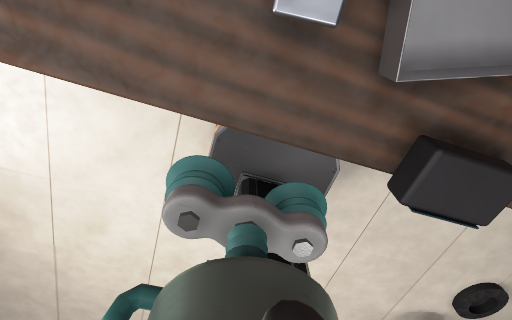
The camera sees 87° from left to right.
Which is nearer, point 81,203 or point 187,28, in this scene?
point 187,28

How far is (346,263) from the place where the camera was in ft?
5.890

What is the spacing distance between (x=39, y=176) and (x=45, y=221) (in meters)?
0.322

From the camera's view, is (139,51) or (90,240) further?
(90,240)

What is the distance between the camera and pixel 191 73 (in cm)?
35.3

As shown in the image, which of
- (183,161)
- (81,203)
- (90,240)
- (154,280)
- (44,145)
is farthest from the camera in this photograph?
(154,280)

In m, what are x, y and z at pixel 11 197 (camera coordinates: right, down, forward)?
(-1.352, 0.207, 1.486)

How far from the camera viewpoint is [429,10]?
1.053 feet

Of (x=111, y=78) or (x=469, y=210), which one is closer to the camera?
(x=111, y=78)

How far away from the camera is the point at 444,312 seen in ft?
6.841

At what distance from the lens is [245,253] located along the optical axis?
3.63 inches

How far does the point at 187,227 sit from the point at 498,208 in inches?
19.37

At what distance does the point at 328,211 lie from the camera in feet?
5.171

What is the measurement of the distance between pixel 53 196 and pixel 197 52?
1.590 metres

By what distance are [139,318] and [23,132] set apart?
155.4cm

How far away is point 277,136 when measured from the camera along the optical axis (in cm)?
39.9

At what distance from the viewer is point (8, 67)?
3.798ft

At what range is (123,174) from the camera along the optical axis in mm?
1428

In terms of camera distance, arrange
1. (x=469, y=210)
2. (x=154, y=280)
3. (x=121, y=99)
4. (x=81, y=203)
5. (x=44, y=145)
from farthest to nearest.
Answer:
(x=154, y=280) > (x=81, y=203) > (x=44, y=145) > (x=121, y=99) > (x=469, y=210)

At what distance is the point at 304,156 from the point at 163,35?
847 millimetres

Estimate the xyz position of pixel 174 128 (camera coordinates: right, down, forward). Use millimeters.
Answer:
(-396, -153, 1307)

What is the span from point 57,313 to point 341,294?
2.106 metres

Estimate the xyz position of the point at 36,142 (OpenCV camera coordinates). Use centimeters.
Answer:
(-108.6, -8.7, 132.9)
